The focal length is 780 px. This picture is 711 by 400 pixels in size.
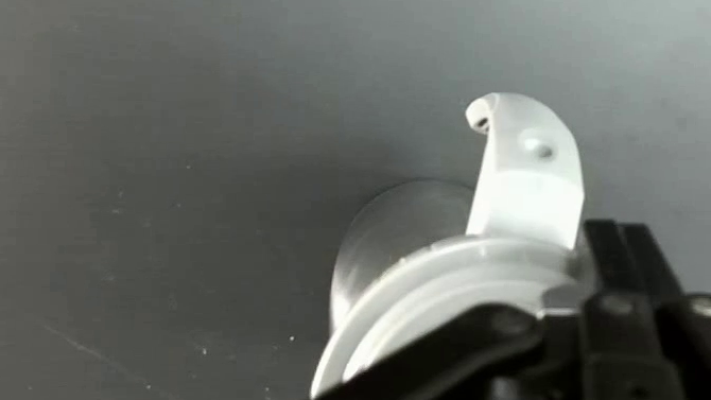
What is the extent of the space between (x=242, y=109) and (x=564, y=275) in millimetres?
271

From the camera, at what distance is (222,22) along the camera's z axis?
15.81 inches

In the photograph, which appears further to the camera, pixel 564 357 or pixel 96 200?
pixel 96 200

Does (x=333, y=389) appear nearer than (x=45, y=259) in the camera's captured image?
Yes

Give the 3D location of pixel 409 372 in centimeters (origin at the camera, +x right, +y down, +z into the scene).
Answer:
(0.8, 2.4, 10.8)

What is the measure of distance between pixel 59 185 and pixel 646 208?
304 mm

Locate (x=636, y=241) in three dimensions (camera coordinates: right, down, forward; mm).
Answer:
(57, 8, 152)

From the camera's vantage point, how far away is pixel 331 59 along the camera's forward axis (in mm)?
401

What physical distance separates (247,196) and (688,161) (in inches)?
9.24

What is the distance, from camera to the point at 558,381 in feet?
0.39

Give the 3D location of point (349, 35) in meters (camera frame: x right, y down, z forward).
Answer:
(-0.002, -0.084, 0.399)

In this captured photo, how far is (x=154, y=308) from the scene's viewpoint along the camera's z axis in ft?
1.40

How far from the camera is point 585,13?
0.39 metres

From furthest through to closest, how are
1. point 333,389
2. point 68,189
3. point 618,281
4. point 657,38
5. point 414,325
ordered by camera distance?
point 68,189 → point 657,38 → point 414,325 → point 618,281 → point 333,389

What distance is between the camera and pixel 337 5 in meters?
0.40

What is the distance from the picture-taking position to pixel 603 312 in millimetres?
122

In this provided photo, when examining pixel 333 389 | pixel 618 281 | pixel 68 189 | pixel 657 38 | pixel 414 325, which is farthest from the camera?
pixel 68 189

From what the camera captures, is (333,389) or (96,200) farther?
(96,200)

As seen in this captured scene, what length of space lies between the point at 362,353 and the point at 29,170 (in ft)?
0.98

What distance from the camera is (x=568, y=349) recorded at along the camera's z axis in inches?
4.78

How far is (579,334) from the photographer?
4.67 inches

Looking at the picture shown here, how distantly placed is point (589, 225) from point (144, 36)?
0.30m

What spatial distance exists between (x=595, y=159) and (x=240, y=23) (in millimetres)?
196
